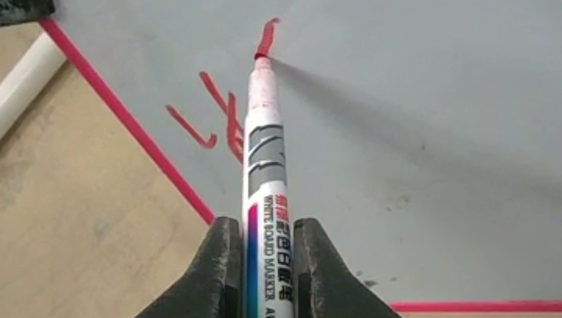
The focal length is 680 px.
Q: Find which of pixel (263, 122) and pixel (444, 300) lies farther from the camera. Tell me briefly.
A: Depth comparison of pixel (263, 122) and pixel (444, 300): the farther is pixel (444, 300).
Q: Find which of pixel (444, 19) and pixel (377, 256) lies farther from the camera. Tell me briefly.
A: Depth comparison of pixel (444, 19) and pixel (377, 256): the farther is pixel (377, 256).
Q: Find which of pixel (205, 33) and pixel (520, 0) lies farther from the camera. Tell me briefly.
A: Depth comparison of pixel (205, 33) and pixel (520, 0): the farther is pixel (205, 33).
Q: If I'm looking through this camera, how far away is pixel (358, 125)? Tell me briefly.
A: Measured from the camera, pixel (358, 125) is 21.0 cm away.
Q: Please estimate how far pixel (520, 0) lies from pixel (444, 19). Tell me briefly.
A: The estimated distance from pixel (444, 19) to pixel (520, 0) is 1.9 cm.
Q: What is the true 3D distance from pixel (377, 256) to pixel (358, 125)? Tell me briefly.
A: The actual distance between pixel (377, 256) and pixel (358, 125) is close to 7.0 cm.
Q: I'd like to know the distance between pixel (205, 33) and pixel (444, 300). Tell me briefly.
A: The direct distance between pixel (205, 33) and pixel (444, 300) works out to 14.5 cm.
